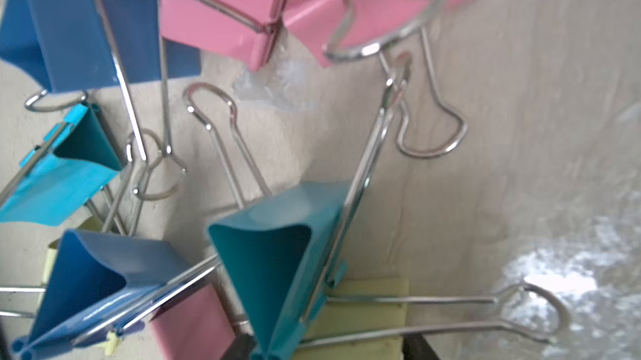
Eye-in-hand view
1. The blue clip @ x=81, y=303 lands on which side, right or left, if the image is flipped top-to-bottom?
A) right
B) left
B
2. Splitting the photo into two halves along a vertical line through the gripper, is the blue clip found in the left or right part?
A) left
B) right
A
